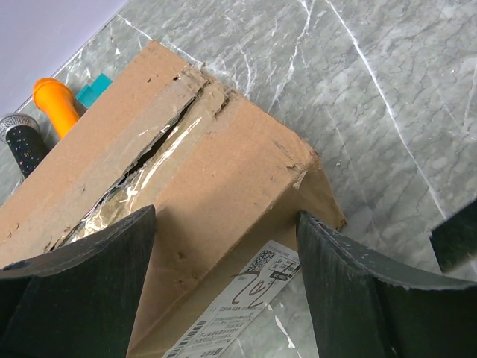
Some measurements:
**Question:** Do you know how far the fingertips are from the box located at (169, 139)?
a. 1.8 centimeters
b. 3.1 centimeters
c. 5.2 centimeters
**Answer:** c.

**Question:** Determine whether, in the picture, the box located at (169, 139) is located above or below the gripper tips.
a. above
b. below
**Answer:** a.

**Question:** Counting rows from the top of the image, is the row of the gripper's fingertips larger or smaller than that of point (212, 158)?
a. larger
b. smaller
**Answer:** a.

